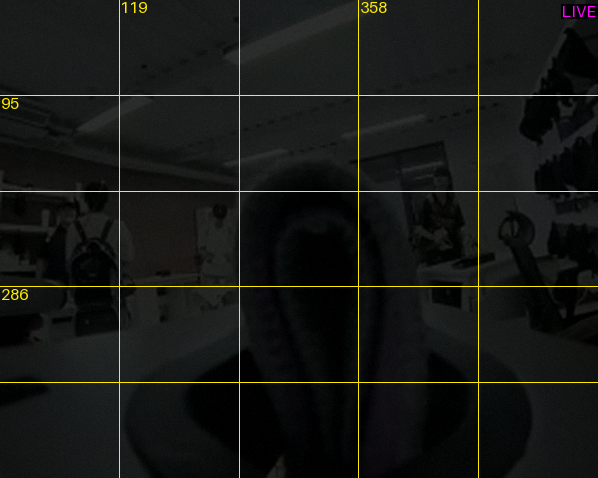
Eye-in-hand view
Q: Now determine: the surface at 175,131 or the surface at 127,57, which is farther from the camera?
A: the surface at 175,131
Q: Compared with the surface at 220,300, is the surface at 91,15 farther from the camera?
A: nope
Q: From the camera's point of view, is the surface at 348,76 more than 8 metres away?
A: nope
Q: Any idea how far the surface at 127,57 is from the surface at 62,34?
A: ~0.6 metres
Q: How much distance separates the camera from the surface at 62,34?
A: ~2.0 metres
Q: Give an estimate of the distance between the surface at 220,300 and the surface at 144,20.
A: ~2.7 metres
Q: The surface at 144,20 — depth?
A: ~2.0 metres
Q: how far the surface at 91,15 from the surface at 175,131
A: ~2.7 metres
